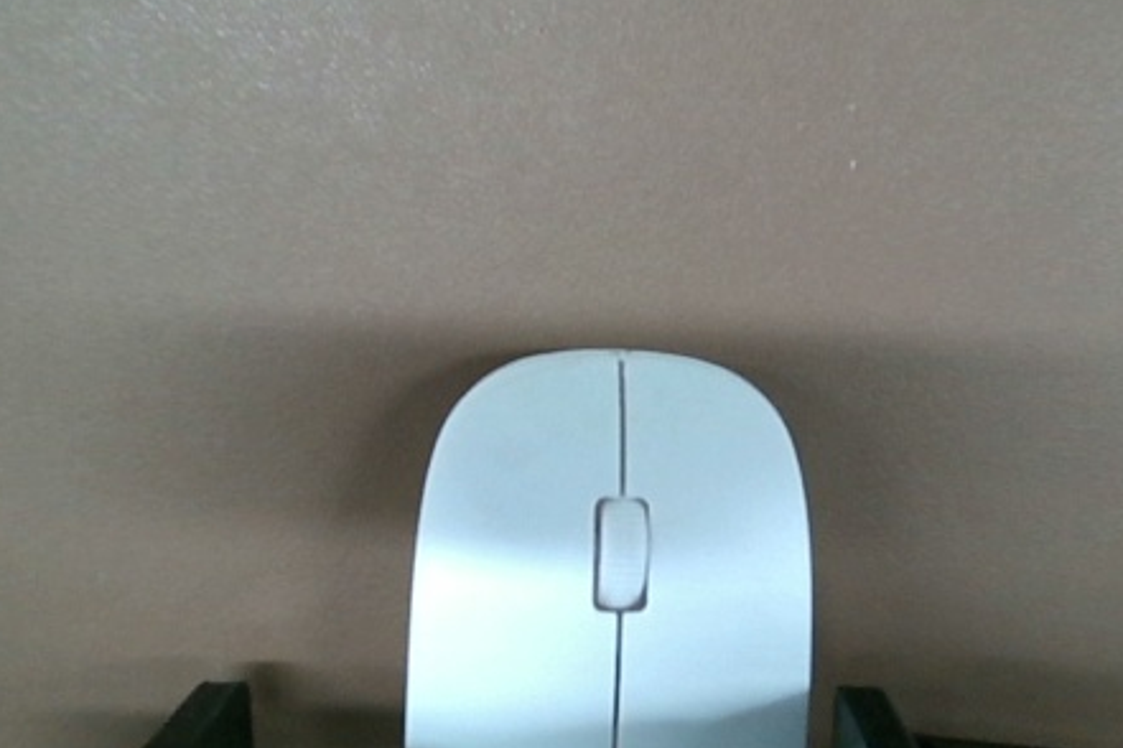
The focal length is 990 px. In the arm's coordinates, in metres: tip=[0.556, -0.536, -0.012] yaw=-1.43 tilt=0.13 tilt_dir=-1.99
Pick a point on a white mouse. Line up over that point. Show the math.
White mouse: pixel (614, 629)
Going straight down, the gripper lands at: (544, 709)
Gap right in the picture: about 0.010 m
Gap up in the picture: about 0.025 m
Picture right, in the arm's axes = (cos(yaw), sin(yaw)) = (cos(-1.43), sin(-1.43)) = (0.140, -0.990)
Picture up, in the arm's axes = (-sin(yaw), cos(yaw)) = (0.990, 0.140)
Move = gap right * picture right + gap up * picture up = 0.010 * (0.140, -0.990) + 0.025 * (0.990, 0.140) = (0.026, -0.006) m
Goal = tip + move = (0.556, -0.536) + (0.026, -0.006) = (0.582, -0.542) m
Length of the move = sqrt(0.026^2 + (-0.006)^2) = 0.027 m
Lined up to begin with (within 0.02 m)? 0.027 >= 0.02, so no
